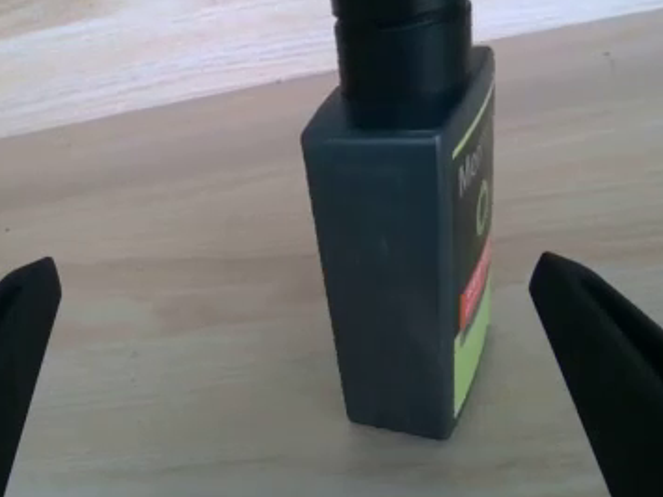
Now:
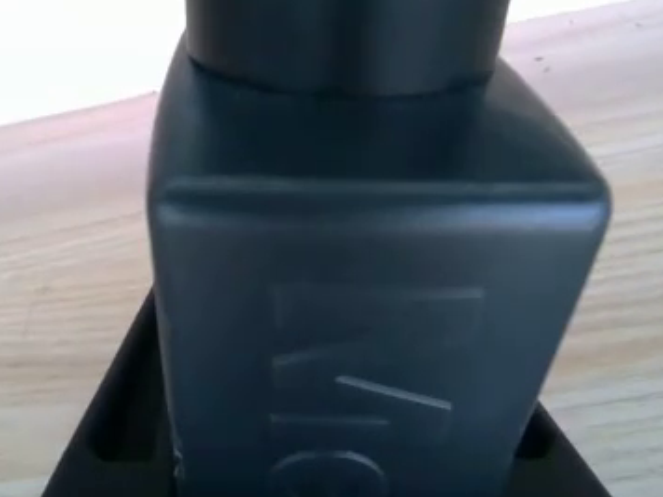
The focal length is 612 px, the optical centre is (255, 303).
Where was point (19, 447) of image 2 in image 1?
[245, 305]
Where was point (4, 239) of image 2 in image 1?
[188, 187]
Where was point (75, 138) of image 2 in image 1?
[221, 117]
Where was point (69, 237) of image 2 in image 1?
[240, 185]
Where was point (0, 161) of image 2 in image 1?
[163, 134]
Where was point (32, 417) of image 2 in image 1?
[249, 290]
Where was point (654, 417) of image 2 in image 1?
out of view
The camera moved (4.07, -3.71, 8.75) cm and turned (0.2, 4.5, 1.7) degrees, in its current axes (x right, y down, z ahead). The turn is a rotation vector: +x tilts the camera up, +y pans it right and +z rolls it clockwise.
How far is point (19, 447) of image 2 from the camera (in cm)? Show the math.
In image 1: (245, 305)
Lens distortion: small
With the camera's turn undone = (245, 305) rotated by (-0.2, -4.5, -1.7) degrees = (197, 308)
Disparity in x = 197 - 19 = 178 px
Pixels from centre = 197 - 255 = -58 px
Depth = (focal length * move right - pixels from centre * move ahead) / disparity = (612 * 4.07 - (-58) * 8.75) / 178 = (2490.84 - (-507.5)) / 178 = 2998.34 / 178 = 16.8 cm
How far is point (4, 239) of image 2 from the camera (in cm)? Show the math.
In image 1: (188, 187)
Lens distortion: small
With the camera's turn undone = (188, 187) rotated by (-0.2, -4.5, -1.7) degrees = (135, 191)
Disparity in x = 135 - 4 = 131 px
Pixels from centre = 135 - 255 = -120 px
Depth = (focal length * move right - pixels from centre * move ahead) / disparity = (612 * 4.07 - (-120) * 8.75) / 131 = (2490.84 - (-1050)) / 131 = 3540.84 / 131 = 27.0 cm
